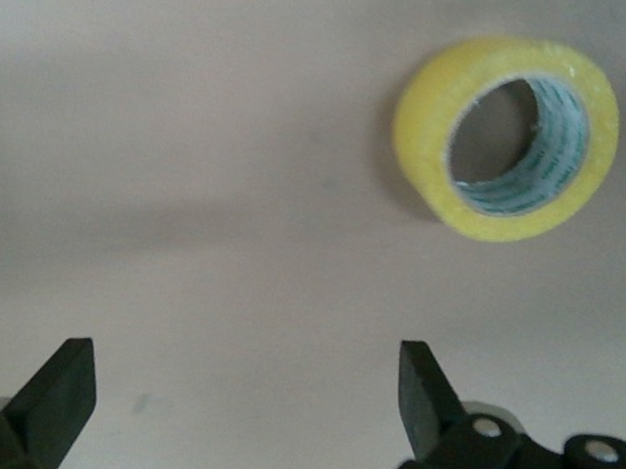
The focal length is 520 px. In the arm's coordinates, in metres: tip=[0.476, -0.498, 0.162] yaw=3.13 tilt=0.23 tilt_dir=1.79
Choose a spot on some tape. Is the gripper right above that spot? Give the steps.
Tape: pixel (566, 162)
Where the gripper would land: (247, 191)
Gap right in the picture ~ 0.182 m
Gap up in the picture ~ 0.023 m
Picture right, in the arm's axes = (cos(yaw), sin(yaw)) = (cos(3.13), sin(3.13)) = (-1.000, 0.012)
Picture up, in the arm's axes = (-sin(yaw), cos(yaw)) = (-0.012, -1.000)
Move = gap right * picture right + gap up * picture up = 0.182 * (-1.000, 0.012) + 0.023 * (-0.012, -1.000) = (-0.182, -0.021) m
Goal = tip + move = (0.476, -0.498) + (-0.182, -0.021) = (0.294, -0.519) m
Distance to move = sqrt((-0.182)**2 + (-0.021)**2) = 0.183 m
Lined up (within 0.02 m)? 0.183 >= 0.02, so no
